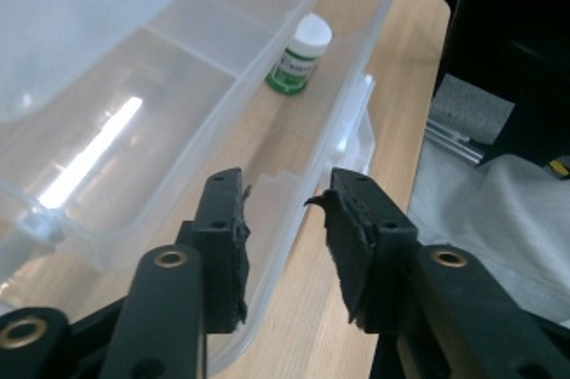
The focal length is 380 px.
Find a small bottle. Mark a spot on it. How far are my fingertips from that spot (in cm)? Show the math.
Where the fingertips would meet: pixel (275, 192), depth ≈ 10.8 cm
Small bottle: pixel (287, 77), depth ≈ 31.9 cm
Ahead = object depth - fingertip depth = 31.9 - 10.8 = 21.1 cm
Right of the fingertips ≈ 1.9 cm
Down from the fingertips ≈ -10.7 cm
Straight-line distance = √(ahead² + right² + down²) = √(21.1² + 1.9² + (-10.7)²) = 23.7 cm
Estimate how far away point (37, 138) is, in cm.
25.4
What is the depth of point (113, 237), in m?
0.236
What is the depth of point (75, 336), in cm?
6.6
